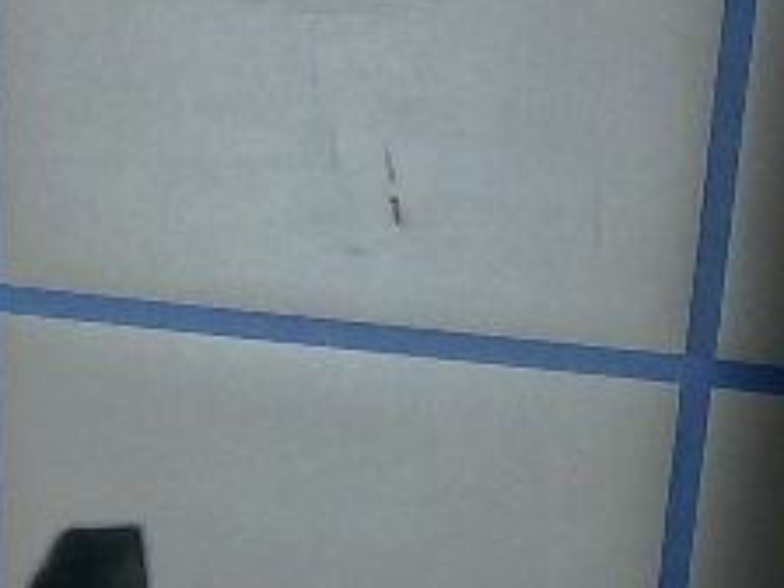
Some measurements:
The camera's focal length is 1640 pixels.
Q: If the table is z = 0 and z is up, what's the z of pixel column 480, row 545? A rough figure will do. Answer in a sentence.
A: Relative to the table, the height of pixel column 480, row 545 is 0 centimetres.
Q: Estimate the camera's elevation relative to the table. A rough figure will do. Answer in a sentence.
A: The lens's height over the table is 50 centimetres.
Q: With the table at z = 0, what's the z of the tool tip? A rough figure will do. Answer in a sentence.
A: The fingertips are 35 centimetres off the table.
